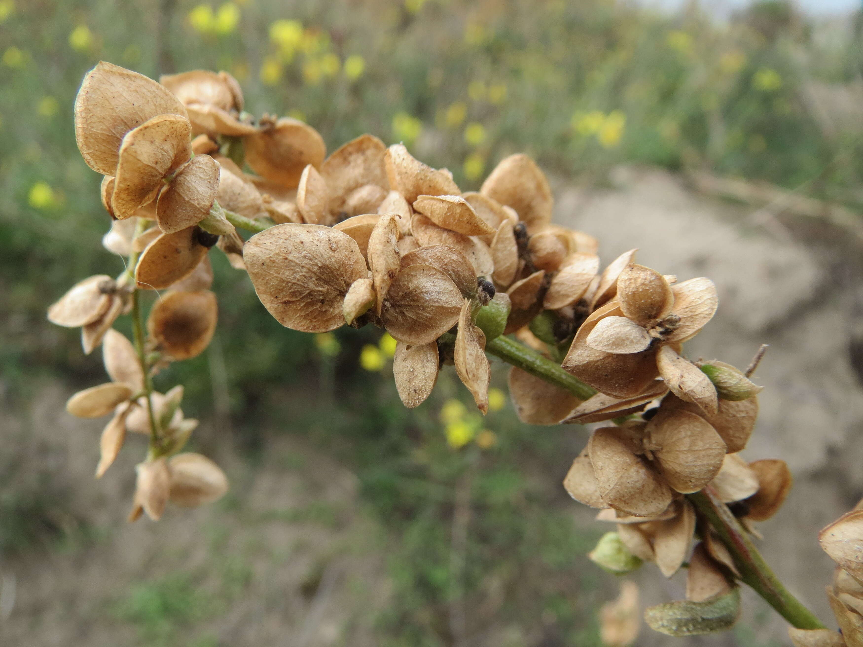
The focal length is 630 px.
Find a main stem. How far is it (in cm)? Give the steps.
Position in the image: (701, 500)
Endpoints: (501, 335), (822, 627)
Size in the image = √((822 − 501)² + (627 − 335)²) = 434 px
Actual size ≈ 4.2 cm
Distance = focal length × actual size ÷ size in the image = 630 × 4.2 ÷ 434 = 6.1 cm
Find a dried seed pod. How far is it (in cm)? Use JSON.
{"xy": [304, 273], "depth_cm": 5.3}
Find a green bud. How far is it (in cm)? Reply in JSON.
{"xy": [695, 615], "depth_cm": 6.1}
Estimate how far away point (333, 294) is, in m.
0.054
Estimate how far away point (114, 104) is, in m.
0.053
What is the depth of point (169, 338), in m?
0.078
